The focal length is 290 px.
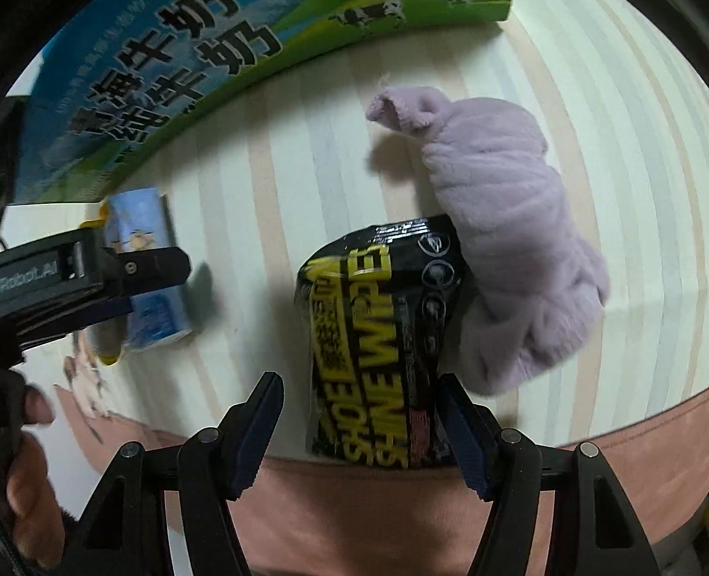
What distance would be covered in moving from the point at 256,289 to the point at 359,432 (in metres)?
0.083

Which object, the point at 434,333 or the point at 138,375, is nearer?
the point at 434,333

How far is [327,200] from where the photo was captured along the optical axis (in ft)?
0.388

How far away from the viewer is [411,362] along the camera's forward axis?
105 millimetres

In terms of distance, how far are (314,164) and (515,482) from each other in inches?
5.22

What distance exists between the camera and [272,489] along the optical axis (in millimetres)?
157

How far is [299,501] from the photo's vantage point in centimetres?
15.3

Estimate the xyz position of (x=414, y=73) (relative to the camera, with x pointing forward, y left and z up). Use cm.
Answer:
(9.9, -2.5, 9.4)

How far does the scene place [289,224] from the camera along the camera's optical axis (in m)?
0.125

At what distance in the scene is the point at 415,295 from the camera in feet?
0.324

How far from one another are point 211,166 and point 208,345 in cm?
10.0

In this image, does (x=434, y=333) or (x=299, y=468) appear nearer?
(x=434, y=333)

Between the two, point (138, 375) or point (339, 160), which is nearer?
point (339, 160)

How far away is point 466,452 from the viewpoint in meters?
0.071

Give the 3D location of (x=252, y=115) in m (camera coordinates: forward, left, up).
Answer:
(0.124, 0.053, 0.091)

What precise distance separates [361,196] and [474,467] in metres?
0.105

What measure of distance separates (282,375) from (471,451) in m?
0.099

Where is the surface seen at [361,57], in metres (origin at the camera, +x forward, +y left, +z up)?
(0.104, -0.002, 0.109)

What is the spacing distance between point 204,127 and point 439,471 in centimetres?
23.1

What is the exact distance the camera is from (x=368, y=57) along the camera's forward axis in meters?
0.103

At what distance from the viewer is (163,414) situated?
0.179 m

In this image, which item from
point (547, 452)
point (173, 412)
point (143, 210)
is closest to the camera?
point (547, 452)

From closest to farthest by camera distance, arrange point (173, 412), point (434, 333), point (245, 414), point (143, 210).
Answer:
1. point (245, 414)
2. point (434, 333)
3. point (143, 210)
4. point (173, 412)
